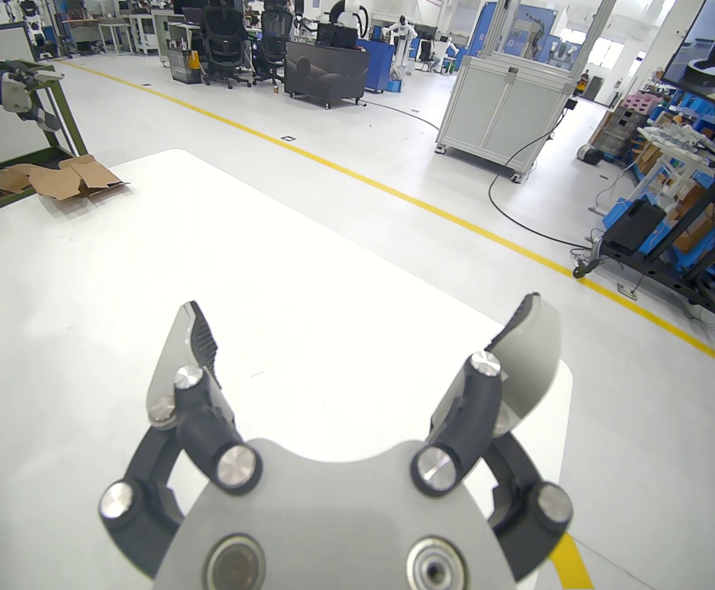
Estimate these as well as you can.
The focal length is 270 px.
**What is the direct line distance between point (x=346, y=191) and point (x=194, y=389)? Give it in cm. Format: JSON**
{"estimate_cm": 198}

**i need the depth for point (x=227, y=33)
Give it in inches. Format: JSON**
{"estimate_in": 121}

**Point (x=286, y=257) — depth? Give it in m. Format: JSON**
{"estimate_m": 0.47}

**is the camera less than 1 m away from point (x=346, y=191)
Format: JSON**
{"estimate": false}

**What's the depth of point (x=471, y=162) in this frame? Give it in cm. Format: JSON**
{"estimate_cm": 275}

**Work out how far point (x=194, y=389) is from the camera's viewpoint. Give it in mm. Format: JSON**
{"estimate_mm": 75}

